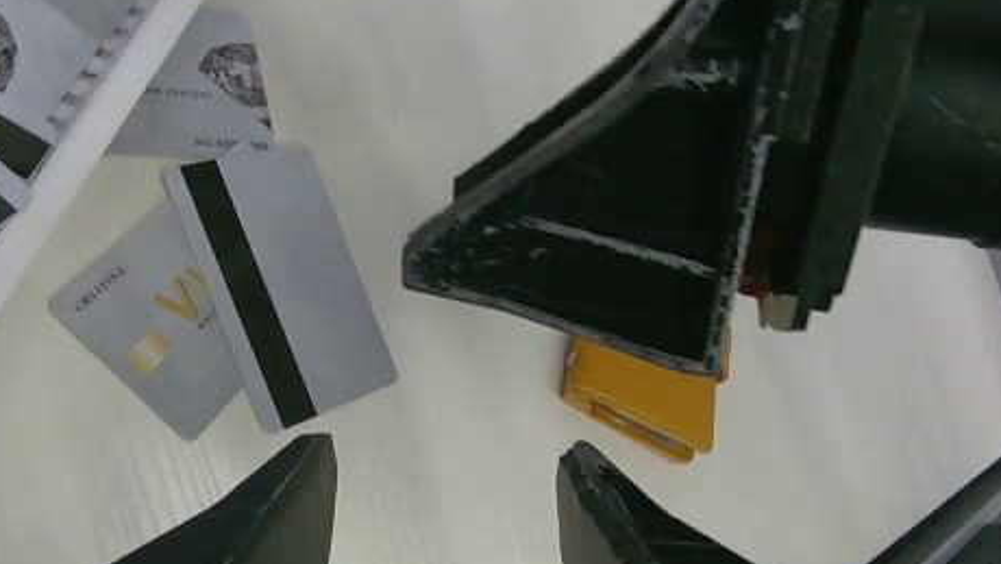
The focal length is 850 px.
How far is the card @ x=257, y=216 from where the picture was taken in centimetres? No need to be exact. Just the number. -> 27
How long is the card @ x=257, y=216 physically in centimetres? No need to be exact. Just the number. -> 9
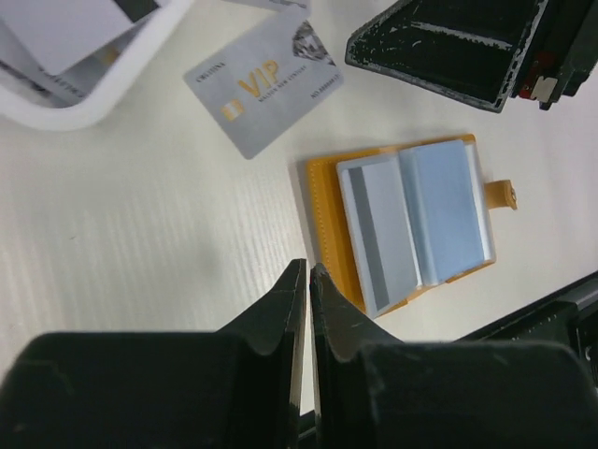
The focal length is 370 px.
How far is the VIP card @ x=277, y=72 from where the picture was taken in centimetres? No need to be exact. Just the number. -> 21
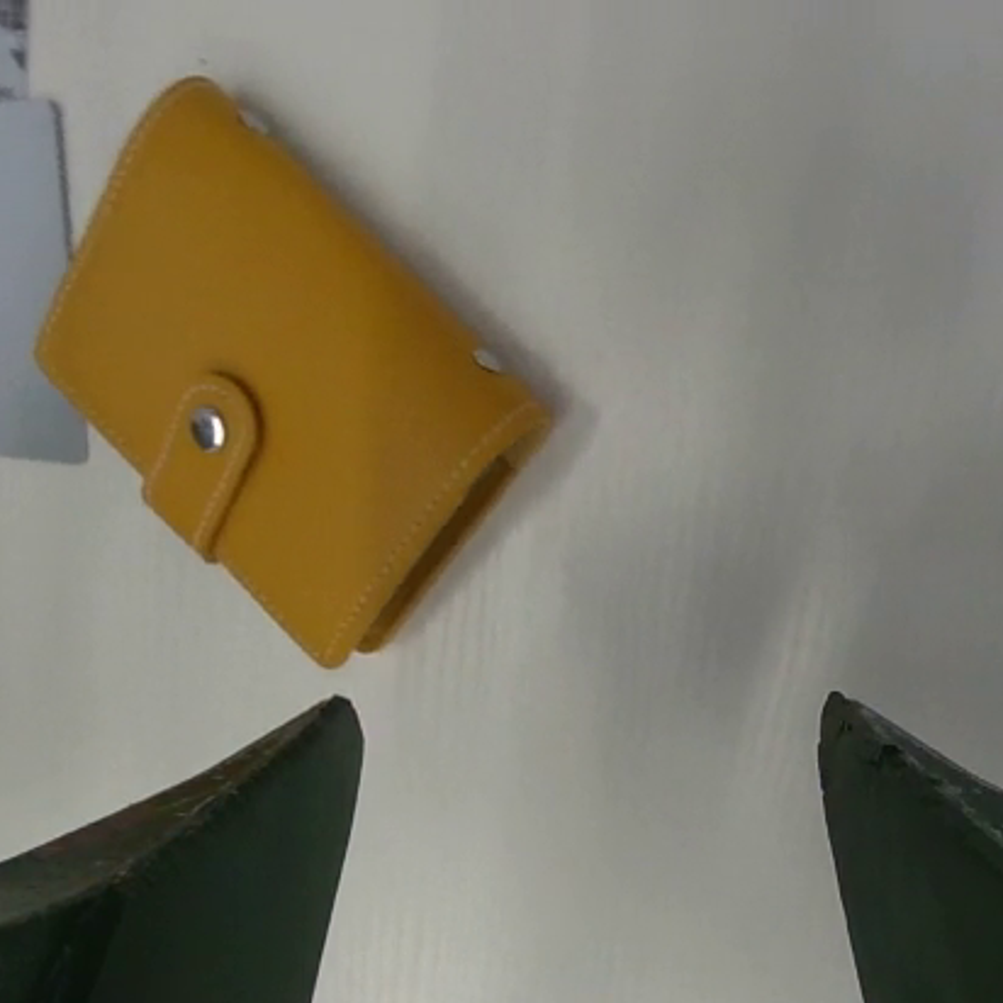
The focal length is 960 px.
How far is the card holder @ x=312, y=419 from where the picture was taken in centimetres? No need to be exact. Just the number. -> 19
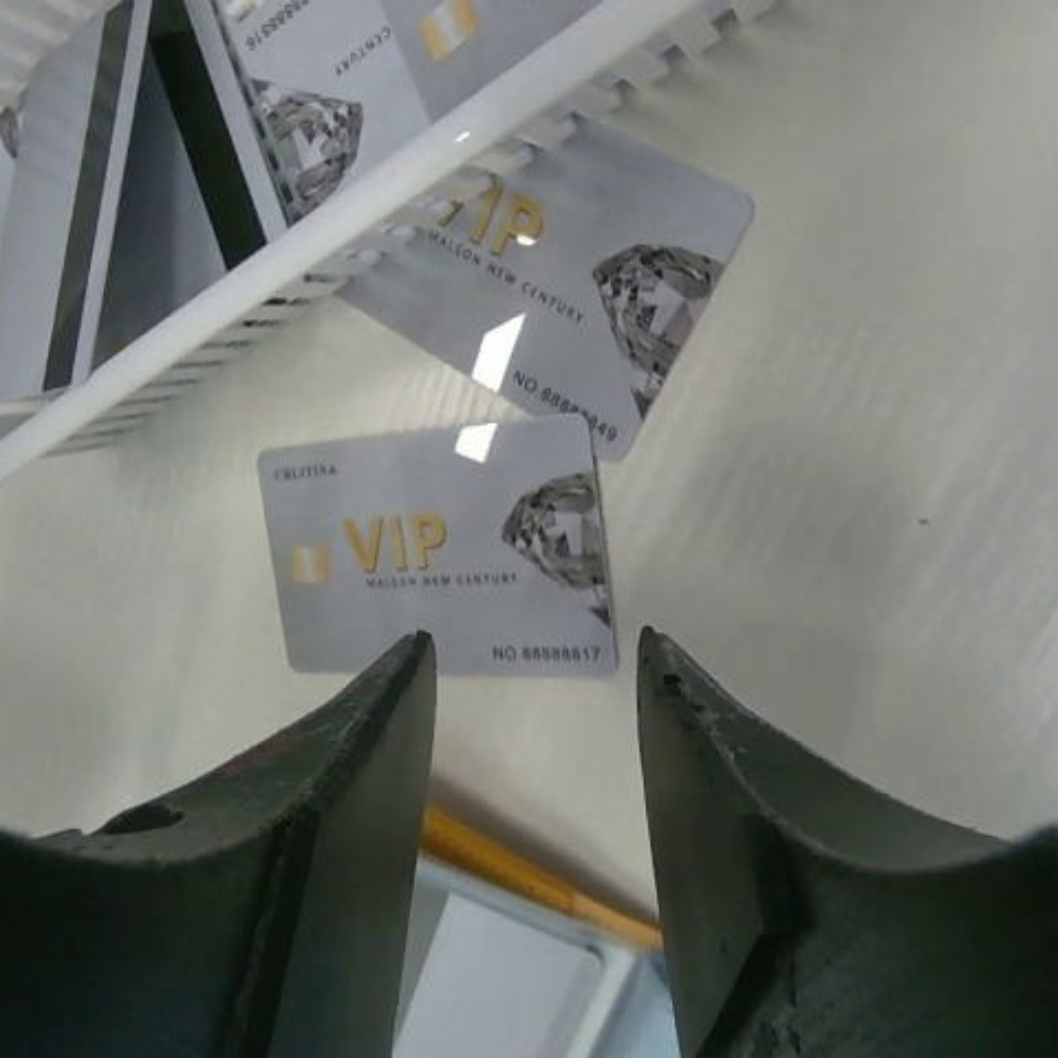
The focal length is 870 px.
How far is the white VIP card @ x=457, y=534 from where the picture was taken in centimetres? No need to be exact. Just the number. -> 18
